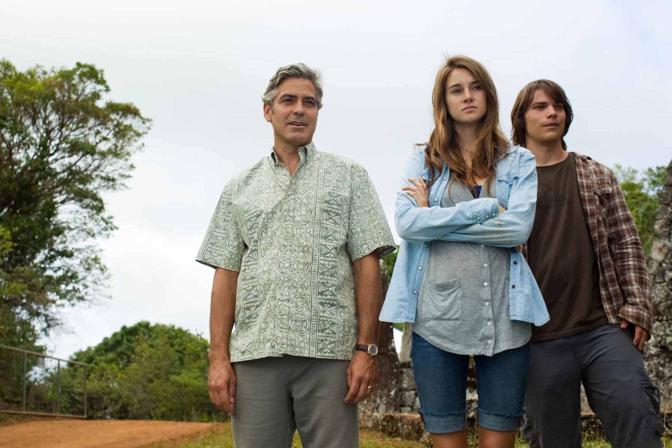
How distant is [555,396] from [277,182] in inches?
66.1

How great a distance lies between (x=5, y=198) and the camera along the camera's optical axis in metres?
18.8

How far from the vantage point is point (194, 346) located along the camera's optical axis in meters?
23.4

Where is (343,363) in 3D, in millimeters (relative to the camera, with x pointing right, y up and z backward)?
(31, -610, -3072)

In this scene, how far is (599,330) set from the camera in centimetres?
337

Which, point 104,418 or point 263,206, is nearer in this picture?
point 263,206

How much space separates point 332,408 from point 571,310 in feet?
4.21

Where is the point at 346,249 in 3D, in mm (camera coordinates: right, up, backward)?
(48, -119, -3254)

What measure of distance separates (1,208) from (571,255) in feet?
60.1

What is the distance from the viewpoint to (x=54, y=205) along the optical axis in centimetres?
1930

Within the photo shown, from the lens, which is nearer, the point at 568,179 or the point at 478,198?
the point at 478,198

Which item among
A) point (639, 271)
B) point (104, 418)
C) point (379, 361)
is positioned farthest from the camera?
point (104, 418)

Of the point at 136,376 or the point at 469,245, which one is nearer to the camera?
the point at 469,245

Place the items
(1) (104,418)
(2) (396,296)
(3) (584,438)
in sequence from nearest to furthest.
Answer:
1. (2) (396,296)
2. (3) (584,438)
3. (1) (104,418)

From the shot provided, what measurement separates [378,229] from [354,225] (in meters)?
0.11

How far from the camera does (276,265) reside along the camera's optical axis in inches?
124

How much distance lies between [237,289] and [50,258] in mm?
17598

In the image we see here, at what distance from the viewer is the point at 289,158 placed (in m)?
3.45

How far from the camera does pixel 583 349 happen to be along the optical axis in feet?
11.1

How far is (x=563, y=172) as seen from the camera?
3.65 metres

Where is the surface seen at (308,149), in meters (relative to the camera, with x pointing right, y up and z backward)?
(-0.13, 0.36, -3.41)

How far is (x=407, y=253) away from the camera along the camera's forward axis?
121 inches

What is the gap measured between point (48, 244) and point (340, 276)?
703 inches
